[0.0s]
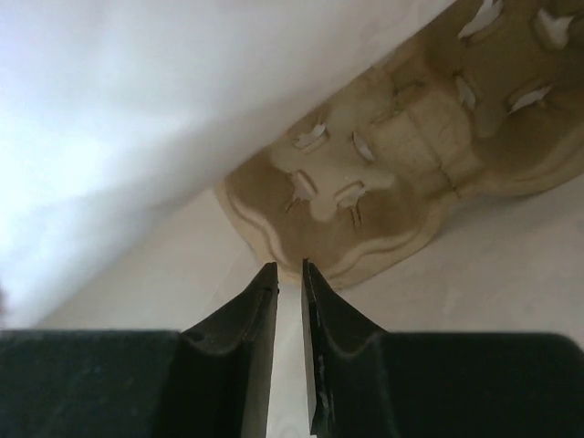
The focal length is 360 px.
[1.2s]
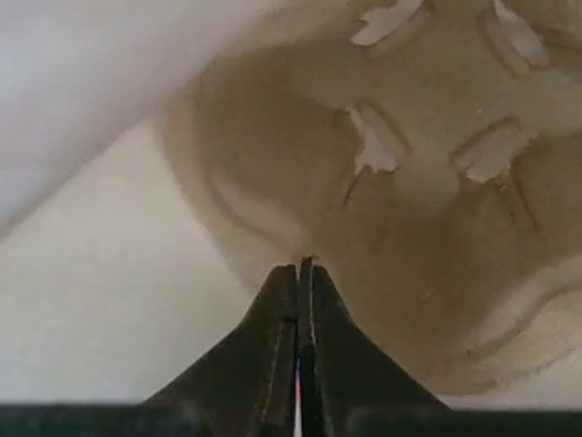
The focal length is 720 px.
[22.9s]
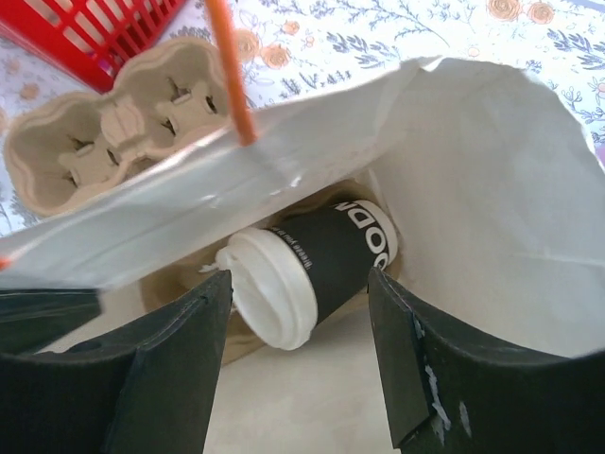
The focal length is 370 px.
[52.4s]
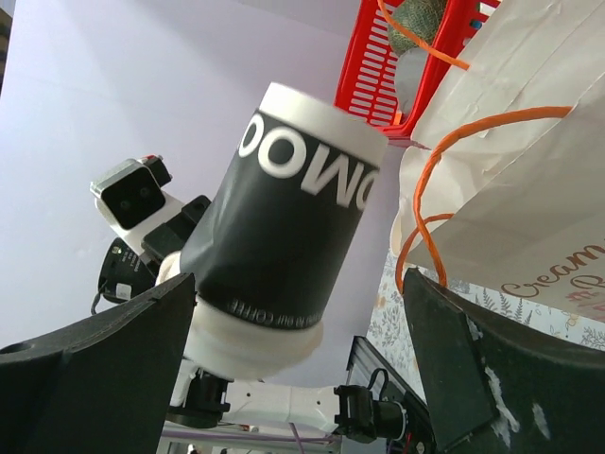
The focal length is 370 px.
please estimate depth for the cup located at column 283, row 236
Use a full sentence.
The cup located at column 283, row 236 sits 5.8 inches from the camera.
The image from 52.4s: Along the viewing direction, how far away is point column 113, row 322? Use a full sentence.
Looking through the camera, point column 113, row 322 is about 3.6 inches away.
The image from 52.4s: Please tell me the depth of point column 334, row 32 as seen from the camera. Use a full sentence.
The estimated depth of point column 334, row 32 from the camera is 36.2 inches.
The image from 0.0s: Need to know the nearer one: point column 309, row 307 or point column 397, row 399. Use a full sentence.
Out of point column 309, row 307 and point column 397, row 399, closest to the camera is point column 397, row 399.
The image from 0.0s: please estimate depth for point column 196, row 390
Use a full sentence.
The distance between the lens and point column 196, row 390 is 1.6 inches.
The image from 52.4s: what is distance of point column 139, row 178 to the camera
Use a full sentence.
The range from the camera to point column 139, row 178 is 11.3 inches.
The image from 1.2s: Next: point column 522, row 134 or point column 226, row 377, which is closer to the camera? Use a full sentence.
Of point column 522, row 134 and point column 226, row 377, nearest the camera position is point column 226, row 377.
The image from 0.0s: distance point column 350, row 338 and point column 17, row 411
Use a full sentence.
Measured point to point, point column 350, row 338 and point column 17, row 411 are 2.2 inches apart.
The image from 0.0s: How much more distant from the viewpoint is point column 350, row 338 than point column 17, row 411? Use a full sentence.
From the camera, point column 350, row 338 is more distant than point column 17, row 411 by 1.7 inches.
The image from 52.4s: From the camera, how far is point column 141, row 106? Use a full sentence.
The estimated depth of point column 141, row 106 from the camera is 33.2 inches.
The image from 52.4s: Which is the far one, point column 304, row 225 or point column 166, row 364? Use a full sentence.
In terms of distance to the camera, between point column 304, row 225 and point column 166, row 364 the larger belongs to point column 304, row 225.
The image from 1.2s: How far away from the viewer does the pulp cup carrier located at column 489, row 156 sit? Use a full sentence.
The camera's distance to the pulp cup carrier located at column 489, row 156 comes out to 7.1 inches.
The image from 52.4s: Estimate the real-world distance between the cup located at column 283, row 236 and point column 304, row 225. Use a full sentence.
Taking depth into account, the cup located at column 283, row 236 and point column 304, row 225 are 0.4 inches apart.
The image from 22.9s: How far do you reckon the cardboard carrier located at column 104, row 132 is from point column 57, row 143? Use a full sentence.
The distance from the cardboard carrier located at column 104, row 132 to point column 57, row 143 is 2.5 inches.
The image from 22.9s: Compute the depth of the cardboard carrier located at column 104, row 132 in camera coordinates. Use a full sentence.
Relative to the camera, the cardboard carrier located at column 104, row 132 sits at a depth of 12.8 inches.
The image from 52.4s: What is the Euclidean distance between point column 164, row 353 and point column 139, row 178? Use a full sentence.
The actual distance between point column 164, row 353 and point column 139, row 178 is close to 8.2 inches.
